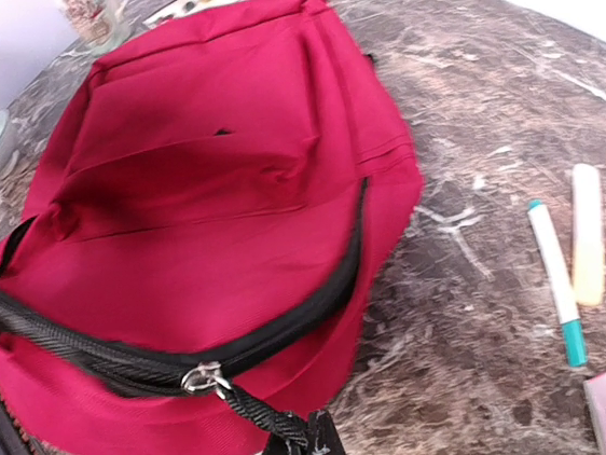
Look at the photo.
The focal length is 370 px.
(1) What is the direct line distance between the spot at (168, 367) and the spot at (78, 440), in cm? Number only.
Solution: 9.7
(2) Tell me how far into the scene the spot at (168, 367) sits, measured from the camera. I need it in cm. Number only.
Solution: 10.8
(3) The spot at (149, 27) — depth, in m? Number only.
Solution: 0.469
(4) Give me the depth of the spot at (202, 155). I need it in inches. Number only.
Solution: 9.8
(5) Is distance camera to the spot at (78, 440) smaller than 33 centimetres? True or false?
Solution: True.
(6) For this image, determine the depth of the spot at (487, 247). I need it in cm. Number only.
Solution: 23.7
